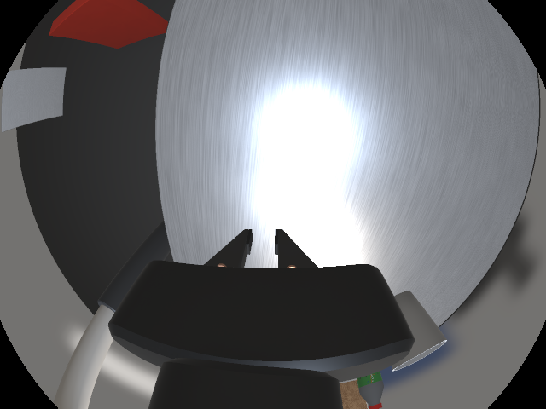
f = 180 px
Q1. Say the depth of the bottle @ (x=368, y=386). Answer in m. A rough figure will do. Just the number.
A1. 0.21

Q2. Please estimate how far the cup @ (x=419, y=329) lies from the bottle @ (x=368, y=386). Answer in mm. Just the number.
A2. 235

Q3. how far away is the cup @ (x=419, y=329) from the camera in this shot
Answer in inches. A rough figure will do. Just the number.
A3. 6

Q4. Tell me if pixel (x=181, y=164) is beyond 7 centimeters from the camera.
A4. yes

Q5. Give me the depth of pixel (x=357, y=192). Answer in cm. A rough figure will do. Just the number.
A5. 14

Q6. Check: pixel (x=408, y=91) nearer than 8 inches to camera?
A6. yes

